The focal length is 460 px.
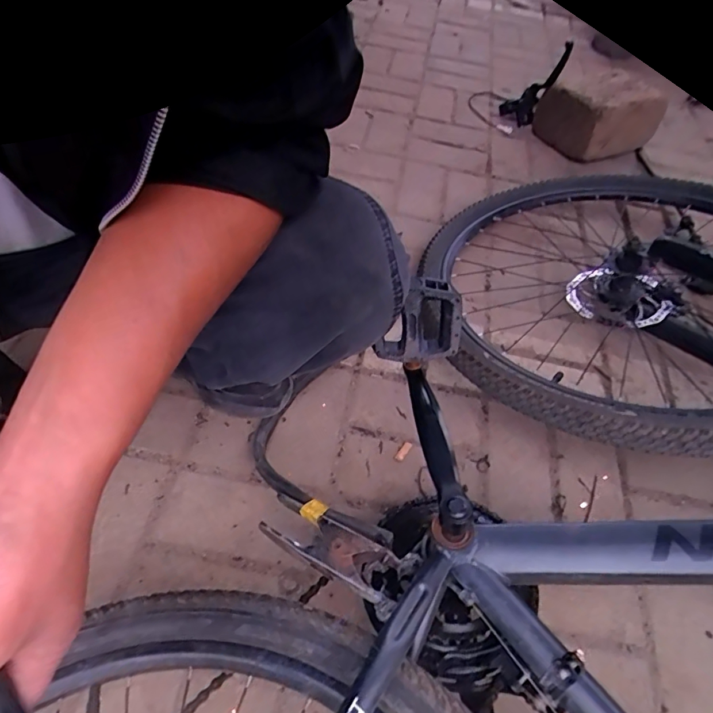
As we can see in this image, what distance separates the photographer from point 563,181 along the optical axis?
33.51 inches

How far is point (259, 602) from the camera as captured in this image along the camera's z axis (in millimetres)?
390

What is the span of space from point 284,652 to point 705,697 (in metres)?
0.47

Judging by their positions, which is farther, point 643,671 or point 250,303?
point 643,671

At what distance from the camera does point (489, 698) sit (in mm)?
398

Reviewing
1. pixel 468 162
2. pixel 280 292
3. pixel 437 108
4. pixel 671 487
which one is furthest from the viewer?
pixel 437 108

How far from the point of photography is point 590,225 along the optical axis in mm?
782

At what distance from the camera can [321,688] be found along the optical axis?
1.174ft

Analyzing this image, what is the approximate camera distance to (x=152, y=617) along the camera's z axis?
0.39 m

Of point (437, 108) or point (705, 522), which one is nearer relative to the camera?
point (705, 522)

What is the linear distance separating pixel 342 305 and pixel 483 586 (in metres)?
0.28

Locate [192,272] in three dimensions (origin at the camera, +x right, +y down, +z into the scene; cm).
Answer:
(-8.7, -4.4, 24.4)

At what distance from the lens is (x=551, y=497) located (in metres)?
0.61

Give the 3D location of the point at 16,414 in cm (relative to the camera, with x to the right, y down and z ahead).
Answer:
(-15.6, 2.6, 21.2)

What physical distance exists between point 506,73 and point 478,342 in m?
0.89

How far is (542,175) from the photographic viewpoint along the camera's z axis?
875 mm

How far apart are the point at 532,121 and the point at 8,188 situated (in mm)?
1015

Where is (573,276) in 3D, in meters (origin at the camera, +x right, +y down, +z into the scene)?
(0.339, -0.125, 0.722)

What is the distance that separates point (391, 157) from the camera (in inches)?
38.61

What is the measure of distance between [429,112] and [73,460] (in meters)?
1.09

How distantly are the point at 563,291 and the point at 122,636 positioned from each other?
0.70 meters

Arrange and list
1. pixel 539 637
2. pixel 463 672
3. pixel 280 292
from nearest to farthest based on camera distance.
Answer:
pixel 280 292 < pixel 539 637 < pixel 463 672

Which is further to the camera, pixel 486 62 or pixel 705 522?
pixel 486 62
